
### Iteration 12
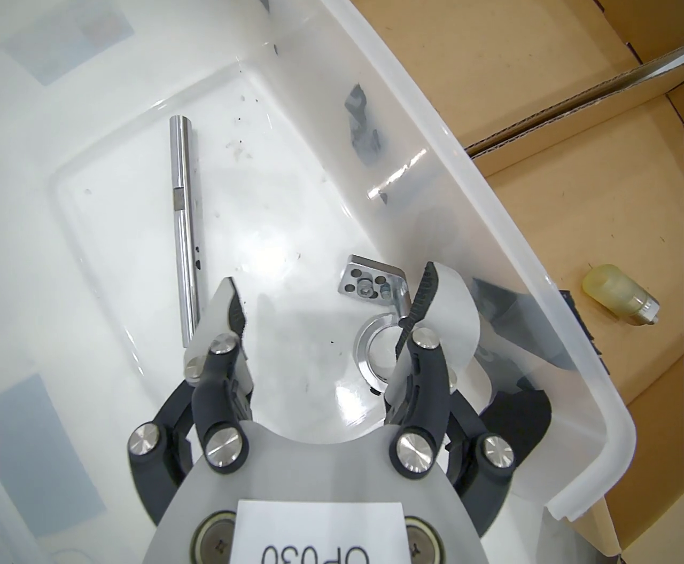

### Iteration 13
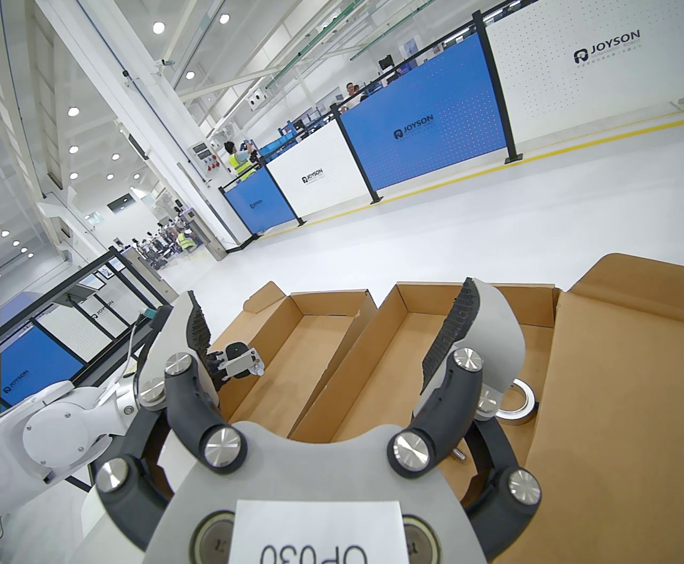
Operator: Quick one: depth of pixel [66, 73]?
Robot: ~3344 millimeters
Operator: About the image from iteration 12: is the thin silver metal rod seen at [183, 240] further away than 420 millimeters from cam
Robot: No
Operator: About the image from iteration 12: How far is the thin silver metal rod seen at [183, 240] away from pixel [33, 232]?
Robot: ~111 millimeters
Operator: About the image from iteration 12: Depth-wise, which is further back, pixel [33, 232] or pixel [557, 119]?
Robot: Pixel [33, 232]
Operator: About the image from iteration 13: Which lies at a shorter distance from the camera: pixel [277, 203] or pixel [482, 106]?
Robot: Pixel [482, 106]
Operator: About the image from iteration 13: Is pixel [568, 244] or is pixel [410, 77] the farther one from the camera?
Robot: Pixel [410, 77]
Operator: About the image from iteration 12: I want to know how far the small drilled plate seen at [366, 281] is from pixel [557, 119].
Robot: ~133 millimeters
